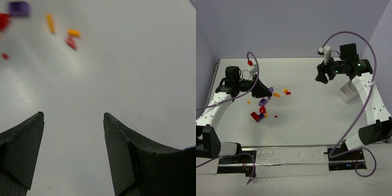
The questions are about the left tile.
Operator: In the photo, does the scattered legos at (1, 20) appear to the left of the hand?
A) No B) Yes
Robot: B
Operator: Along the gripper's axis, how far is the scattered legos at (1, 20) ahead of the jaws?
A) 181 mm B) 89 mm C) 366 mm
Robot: C
